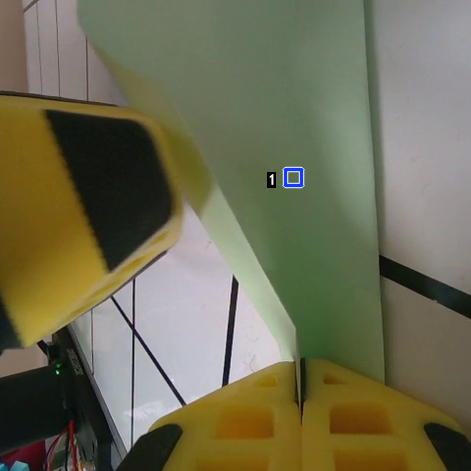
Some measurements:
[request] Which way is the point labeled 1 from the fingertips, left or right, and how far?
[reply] left 0.2 centimetres
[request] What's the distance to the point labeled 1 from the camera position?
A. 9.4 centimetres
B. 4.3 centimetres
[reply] A
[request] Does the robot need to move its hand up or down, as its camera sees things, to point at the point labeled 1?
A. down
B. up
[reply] B
